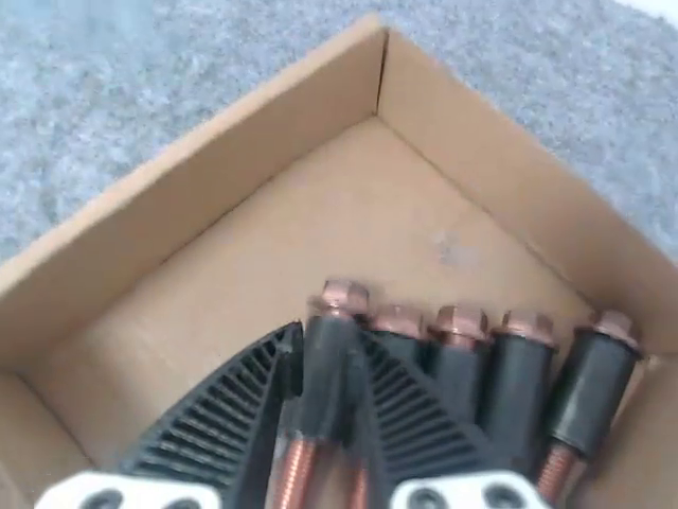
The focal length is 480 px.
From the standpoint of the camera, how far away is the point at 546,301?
0.534ft

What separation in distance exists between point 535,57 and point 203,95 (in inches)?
5.46

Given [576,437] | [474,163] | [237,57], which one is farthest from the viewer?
[237,57]

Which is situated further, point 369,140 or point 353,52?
point 369,140

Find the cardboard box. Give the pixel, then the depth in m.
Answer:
[212, 180], 0.138 m

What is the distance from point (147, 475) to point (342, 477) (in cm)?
7.1

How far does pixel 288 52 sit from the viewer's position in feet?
0.634

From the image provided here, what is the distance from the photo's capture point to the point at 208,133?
0.415 feet

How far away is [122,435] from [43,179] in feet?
0.301

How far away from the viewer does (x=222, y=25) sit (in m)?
0.196

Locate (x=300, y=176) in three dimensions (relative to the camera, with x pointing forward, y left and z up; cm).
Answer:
(16.9, 1.7, 2.8)

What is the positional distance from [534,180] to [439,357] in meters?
0.060

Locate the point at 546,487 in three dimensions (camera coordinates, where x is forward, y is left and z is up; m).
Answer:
(0.135, -0.055, -0.065)

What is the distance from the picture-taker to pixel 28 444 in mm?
113

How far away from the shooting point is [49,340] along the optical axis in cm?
13.3

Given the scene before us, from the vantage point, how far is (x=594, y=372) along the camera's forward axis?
14.1 centimetres

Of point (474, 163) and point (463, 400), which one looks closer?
point (463, 400)

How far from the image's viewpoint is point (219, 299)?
0.152m
